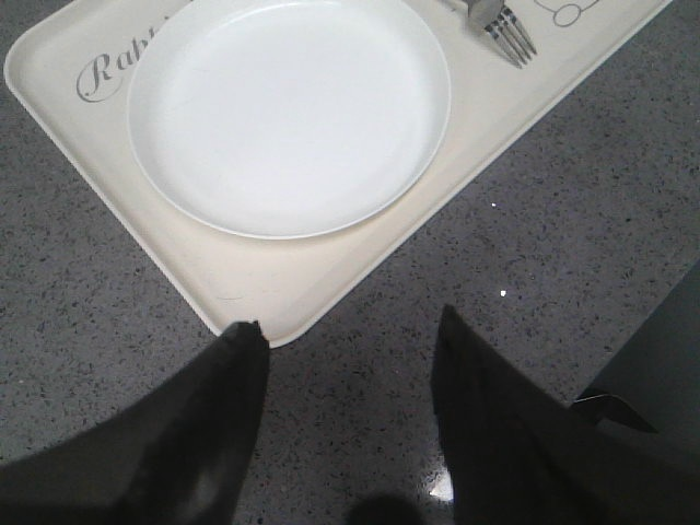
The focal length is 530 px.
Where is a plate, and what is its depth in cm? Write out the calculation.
Pixel: (286, 117)
Opposite edges: (128, 119), (447, 119)
Span in pixels = 447 - 128 = 319 px
True span: about 18.0 cm
Depth = focal length * true span / span in pixels = 530 * 18.0 / 319 = 29.9 cm
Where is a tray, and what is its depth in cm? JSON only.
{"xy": [69, 68], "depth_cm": 34.6}
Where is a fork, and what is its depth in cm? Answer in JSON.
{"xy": [518, 51], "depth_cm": 32.8}
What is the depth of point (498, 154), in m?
0.300
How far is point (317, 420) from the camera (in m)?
0.257
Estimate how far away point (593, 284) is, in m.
0.277
